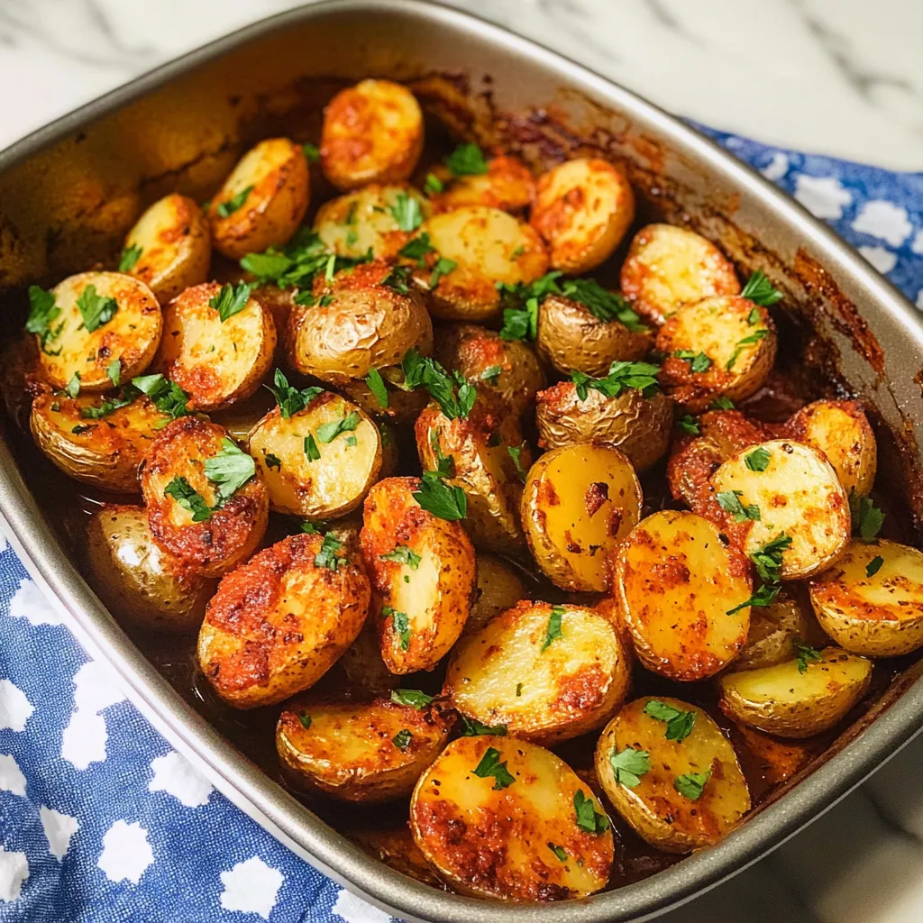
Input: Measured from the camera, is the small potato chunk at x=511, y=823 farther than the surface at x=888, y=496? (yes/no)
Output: no
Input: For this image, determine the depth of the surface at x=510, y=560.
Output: Estimated at 40.5 cm.
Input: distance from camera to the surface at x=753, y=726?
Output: Somewhere near 38.2 cm.
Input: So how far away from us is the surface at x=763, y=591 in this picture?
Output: 38.7 cm, roughly.
